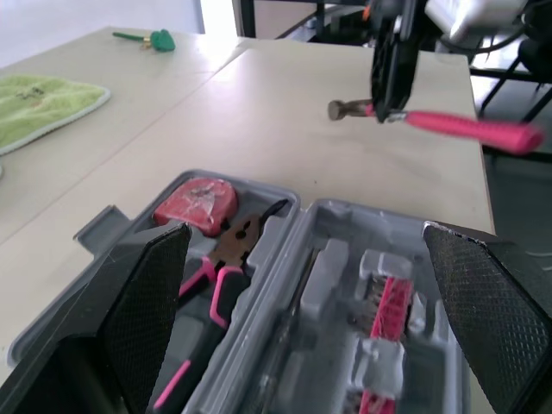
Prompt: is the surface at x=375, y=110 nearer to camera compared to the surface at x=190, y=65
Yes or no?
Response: yes

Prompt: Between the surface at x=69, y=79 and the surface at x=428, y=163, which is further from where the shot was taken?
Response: surface at x=69, y=79

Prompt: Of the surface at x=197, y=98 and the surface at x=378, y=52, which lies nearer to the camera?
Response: surface at x=378, y=52

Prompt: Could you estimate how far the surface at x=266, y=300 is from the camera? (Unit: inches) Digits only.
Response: 8.5

